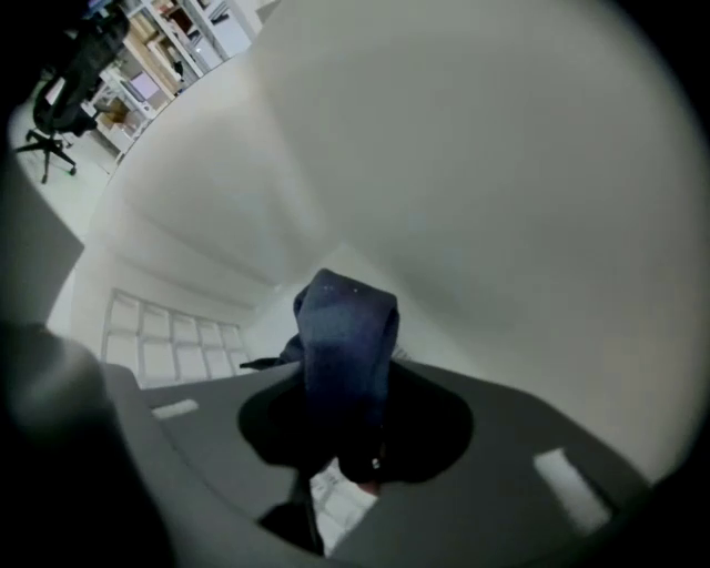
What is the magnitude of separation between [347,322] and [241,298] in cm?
15.6

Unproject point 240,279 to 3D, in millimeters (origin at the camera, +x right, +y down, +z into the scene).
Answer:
(-120, 2, 151)

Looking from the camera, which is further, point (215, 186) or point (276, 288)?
point (276, 288)

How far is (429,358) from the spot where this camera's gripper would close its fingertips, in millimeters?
79

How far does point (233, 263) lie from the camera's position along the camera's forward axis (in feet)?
0.445

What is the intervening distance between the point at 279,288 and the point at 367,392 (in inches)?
6.36

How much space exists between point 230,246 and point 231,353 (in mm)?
124

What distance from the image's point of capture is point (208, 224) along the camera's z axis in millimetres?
100

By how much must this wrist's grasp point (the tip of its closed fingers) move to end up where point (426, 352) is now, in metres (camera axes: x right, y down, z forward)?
(0.070, 0.014, 0.028)

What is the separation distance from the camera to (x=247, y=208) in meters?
0.113

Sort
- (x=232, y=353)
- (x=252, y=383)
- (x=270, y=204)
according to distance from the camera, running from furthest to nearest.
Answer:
(x=232, y=353) > (x=270, y=204) > (x=252, y=383)

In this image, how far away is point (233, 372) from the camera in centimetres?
14.1

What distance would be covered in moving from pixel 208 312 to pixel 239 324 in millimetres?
48

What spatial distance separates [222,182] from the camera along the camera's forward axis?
87 mm

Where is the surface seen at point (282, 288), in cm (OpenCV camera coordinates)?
(-9.1, 1.4, 19.4)

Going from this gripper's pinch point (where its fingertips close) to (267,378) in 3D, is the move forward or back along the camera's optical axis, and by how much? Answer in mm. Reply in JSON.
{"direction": "back", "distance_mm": 44}

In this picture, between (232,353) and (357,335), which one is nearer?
(357,335)

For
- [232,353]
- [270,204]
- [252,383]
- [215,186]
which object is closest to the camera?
[252,383]

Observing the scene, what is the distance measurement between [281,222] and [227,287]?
8.9cm

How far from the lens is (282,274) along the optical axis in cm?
18.4

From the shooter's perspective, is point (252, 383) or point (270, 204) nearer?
point (252, 383)

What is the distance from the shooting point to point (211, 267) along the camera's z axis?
4.83 inches

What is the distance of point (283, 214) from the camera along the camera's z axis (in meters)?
0.136

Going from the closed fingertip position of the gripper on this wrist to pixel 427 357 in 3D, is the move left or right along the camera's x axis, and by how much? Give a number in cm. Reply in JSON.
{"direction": "right", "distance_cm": 7.0}

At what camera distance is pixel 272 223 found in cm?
13.6

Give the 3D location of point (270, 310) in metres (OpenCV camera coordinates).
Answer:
(-0.108, 0.041, 0.194)

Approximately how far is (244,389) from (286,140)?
0.454ft
